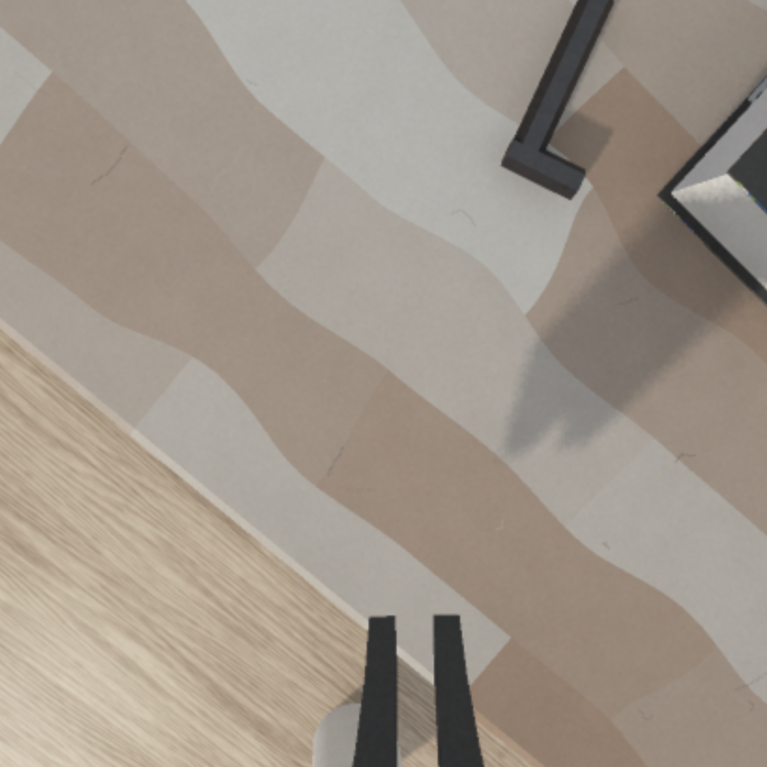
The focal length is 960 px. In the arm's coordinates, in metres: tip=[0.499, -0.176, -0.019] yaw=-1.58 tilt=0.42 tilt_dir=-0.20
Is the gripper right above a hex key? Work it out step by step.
Hex key: at (556, 96)
Spot straight below the gripper: (403, 597)
Gap right in the image ≈ 0.029 m
Gap up in the image ≈ 0.093 m
Image right, in the arm's axes = (cos(yaw), sin(yaw)) = (cos(-1.58), sin(-1.58)) = (-0.009, -1.000)
Image up, in the arm's axes = (-sin(yaw), cos(yaw)) = (1.000, -0.009)
Move = gap right · image right + gap up · image up = 0.029 · (-0.009, -1.000) + 0.093 · (1.000, -0.009) = (0.093, -0.030) m
New position = tip + move = (0.499, -0.176) + (0.093, -0.030) = (0.592, -0.206) m
Length of the move = √(0.093² + (-0.030)²) = 0.098 m
Lined up (within 0.02 m)? 0.098 ≥ 0.02, so no
